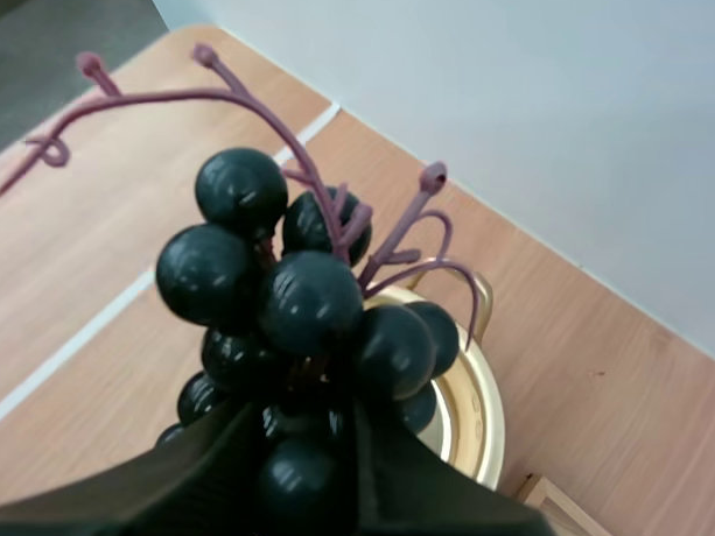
which one is more distant point column 706, row 228 or point column 138, row 67
Tell me briefly.
Point column 138, row 67.
Is point column 71, row 279 nearer to the camera than point column 654, row 270, or the other way round? Tell me briefly.
That's point column 654, row 270.
Camera-to-point column 123, row 16 range? Tell me briefly.
Its depth is about 147.2 centimeters.
Find out if point column 713, row 282 is farther than 40 centimeters from the camera
Yes or no?
No.
Could you work out the distance between point column 654, row 270 and point column 71, row 279? Tell me briefly.
roughly 44.7 centimeters
Estimate how far from the lens point column 463, row 61 is. Tell me briefly.
28.1 centimeters from the camera.
